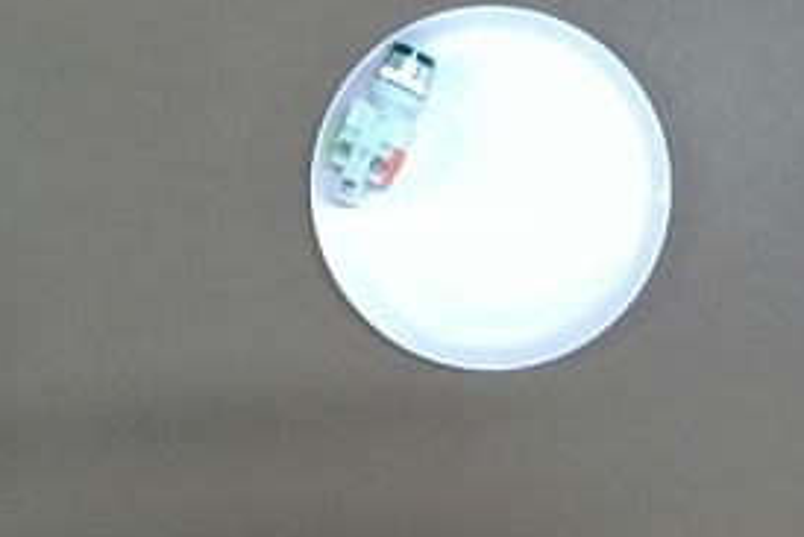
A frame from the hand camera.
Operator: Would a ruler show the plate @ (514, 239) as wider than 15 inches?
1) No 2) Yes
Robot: 1)
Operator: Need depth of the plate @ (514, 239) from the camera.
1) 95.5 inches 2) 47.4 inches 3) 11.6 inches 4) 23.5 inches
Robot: 4)
